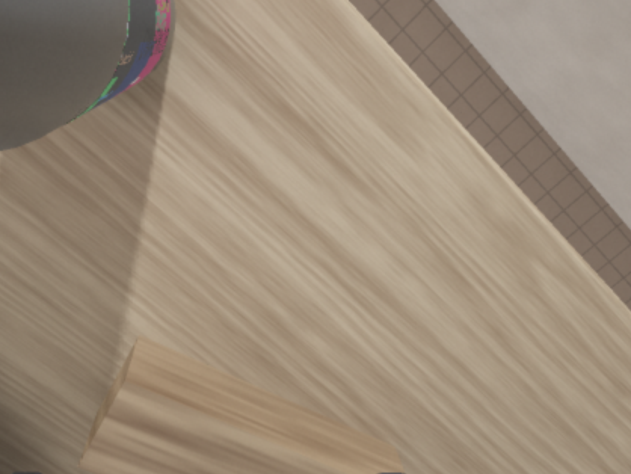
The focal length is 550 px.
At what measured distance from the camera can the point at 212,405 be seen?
0.17 m

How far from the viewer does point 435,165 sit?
7.04 inches

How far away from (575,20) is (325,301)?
0.63 meters

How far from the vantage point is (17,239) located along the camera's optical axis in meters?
0.17

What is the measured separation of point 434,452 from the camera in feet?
0.72

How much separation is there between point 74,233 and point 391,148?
4.11 inches

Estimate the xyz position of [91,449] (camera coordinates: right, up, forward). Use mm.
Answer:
(-71, -67, 168)

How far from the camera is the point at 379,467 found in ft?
0.65

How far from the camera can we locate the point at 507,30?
860 mm

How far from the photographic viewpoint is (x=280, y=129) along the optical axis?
167mm

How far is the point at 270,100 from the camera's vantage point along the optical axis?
164 millimetres

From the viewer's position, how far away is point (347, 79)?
16.5cm

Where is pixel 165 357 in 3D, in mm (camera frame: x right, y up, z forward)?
(-51, -41, 183)

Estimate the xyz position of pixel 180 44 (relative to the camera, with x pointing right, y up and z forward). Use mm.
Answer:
(-39, 56, 155)
